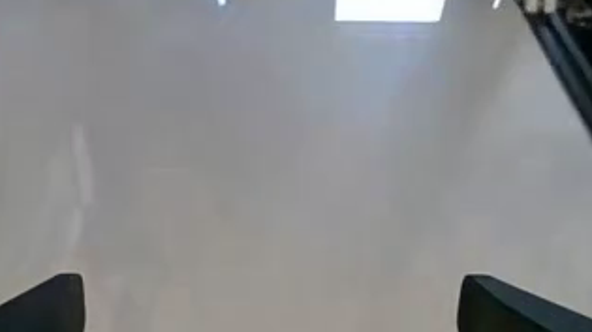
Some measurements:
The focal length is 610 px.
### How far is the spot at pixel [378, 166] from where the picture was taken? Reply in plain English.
The spot at pixel [378, 166] lies at roughly 12.4 in from the camera.

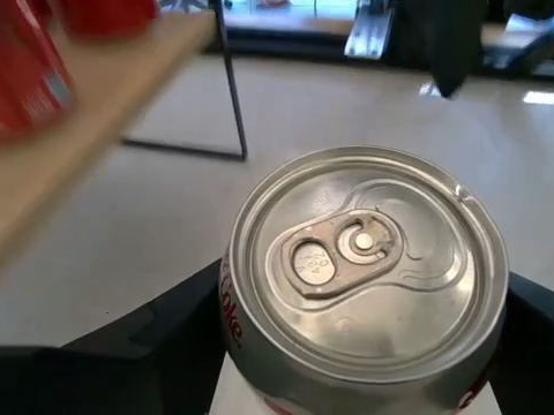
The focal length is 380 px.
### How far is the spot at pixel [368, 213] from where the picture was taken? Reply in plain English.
The spot at pixel [368, 213] lies at roughly 3.0 in from the camera.

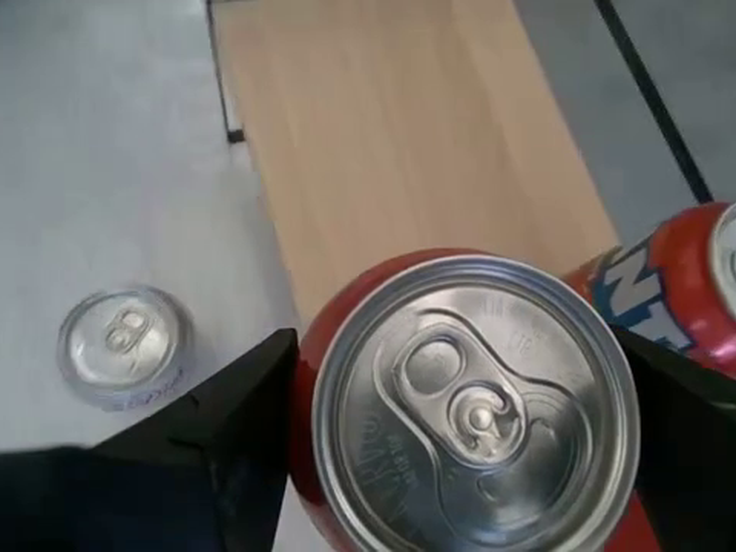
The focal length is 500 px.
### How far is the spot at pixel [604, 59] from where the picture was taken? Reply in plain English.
The spot at pixel [604, 59] lies at roughly 63.1 in from the camera.

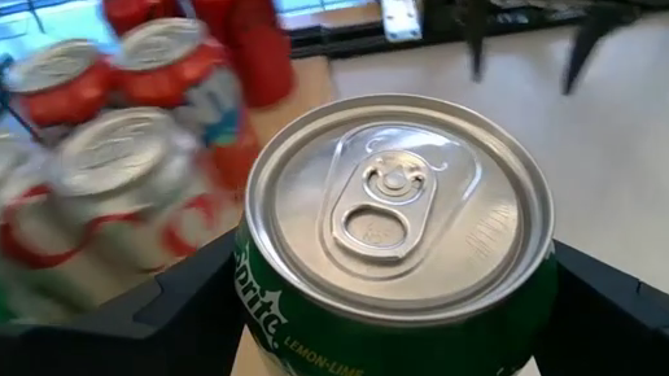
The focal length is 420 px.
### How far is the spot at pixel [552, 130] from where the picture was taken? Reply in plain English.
The spot at pixel [552, 130] lies at roughly 19.5 in from the camera.

